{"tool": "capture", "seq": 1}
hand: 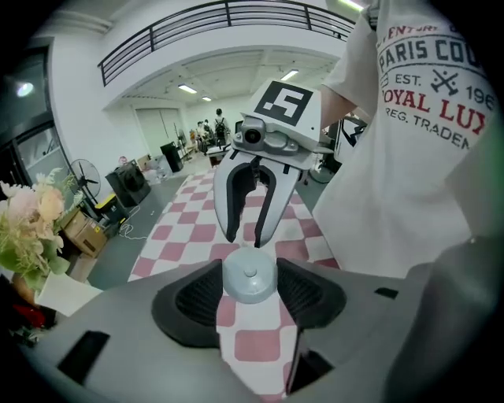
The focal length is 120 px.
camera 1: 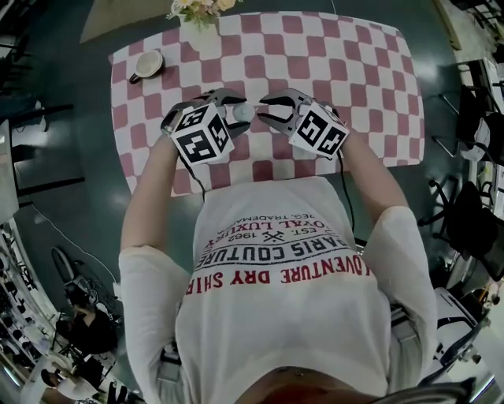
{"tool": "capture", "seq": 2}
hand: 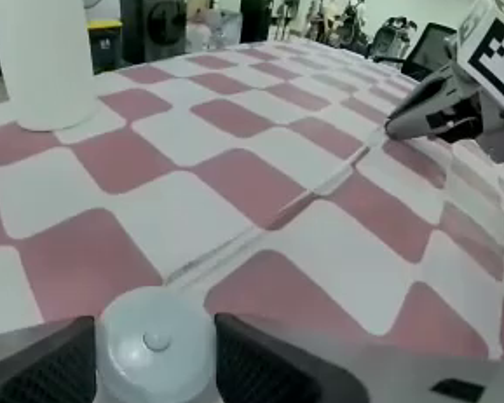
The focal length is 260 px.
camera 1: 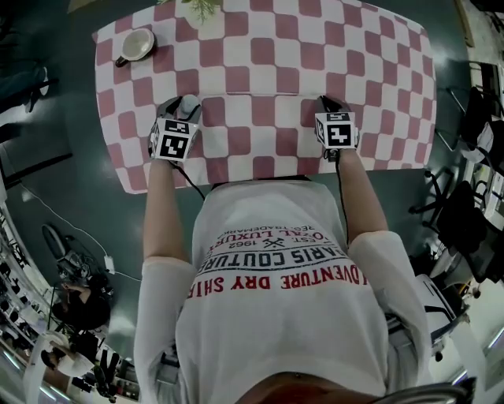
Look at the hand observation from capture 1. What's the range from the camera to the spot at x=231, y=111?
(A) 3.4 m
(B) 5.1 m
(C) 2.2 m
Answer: B
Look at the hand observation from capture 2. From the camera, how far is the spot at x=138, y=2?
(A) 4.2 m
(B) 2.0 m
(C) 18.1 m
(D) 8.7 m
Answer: B
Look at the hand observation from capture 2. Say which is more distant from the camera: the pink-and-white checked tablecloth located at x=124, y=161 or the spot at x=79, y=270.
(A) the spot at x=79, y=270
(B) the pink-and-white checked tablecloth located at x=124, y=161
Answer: B
